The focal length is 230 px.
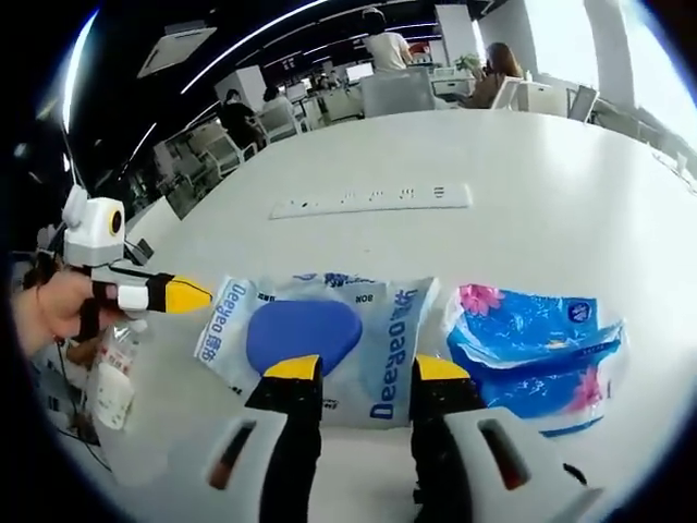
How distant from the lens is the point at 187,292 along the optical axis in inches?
6.56

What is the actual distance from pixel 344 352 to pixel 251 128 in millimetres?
3380

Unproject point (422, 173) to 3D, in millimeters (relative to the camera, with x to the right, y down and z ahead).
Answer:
(91, -121, 325)

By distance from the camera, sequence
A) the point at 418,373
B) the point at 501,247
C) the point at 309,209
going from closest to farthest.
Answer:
the point at 418,373 < the point at 501,247 < the point at 309,209

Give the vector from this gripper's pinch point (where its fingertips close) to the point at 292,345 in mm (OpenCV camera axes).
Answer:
(-63, 14, 28)

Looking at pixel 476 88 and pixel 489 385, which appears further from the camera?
pixel 476 88

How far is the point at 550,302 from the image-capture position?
130 mm

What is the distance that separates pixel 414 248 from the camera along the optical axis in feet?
0.721

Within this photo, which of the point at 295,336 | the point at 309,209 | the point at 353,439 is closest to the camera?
the point at 353,439

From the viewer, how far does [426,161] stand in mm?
353

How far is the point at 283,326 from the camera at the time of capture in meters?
0.173

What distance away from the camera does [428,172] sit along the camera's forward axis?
324 millimetres

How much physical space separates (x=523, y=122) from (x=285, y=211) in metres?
0.663

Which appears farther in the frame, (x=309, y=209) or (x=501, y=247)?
(x=309, y=209)

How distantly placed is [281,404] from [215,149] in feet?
10.851

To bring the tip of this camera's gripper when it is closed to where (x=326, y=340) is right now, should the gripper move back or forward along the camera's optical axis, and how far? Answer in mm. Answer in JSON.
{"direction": "forward", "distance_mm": 24}

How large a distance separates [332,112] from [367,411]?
18.283 feet

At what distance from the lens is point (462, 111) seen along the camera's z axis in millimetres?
589

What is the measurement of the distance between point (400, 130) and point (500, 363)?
1.887ft

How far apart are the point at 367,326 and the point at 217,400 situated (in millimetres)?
159

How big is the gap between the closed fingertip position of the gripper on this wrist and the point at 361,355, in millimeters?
18

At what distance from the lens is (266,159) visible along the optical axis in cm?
68.1

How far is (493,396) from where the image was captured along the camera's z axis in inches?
3.94

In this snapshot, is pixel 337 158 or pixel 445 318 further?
pixel 337 158

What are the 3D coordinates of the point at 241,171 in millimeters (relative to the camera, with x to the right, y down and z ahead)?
(-421, -286, 687)

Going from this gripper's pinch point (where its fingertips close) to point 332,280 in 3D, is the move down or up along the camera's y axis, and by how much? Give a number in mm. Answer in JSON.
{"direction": "up", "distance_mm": 32}

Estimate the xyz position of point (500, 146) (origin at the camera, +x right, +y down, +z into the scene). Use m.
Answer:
(0.268, -0.207, 0.349)
